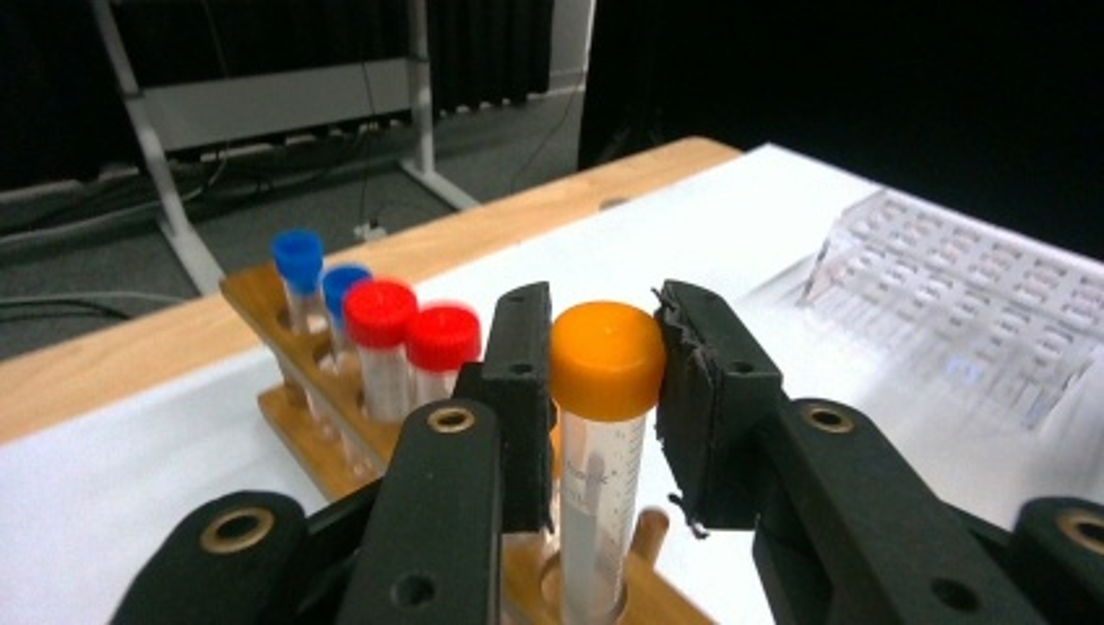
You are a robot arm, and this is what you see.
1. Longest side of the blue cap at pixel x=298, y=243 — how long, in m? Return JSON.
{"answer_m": 0.023}
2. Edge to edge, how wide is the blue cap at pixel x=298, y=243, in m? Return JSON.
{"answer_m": 0.015}
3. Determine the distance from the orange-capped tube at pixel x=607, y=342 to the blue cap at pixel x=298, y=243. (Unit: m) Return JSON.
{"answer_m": 0.152}
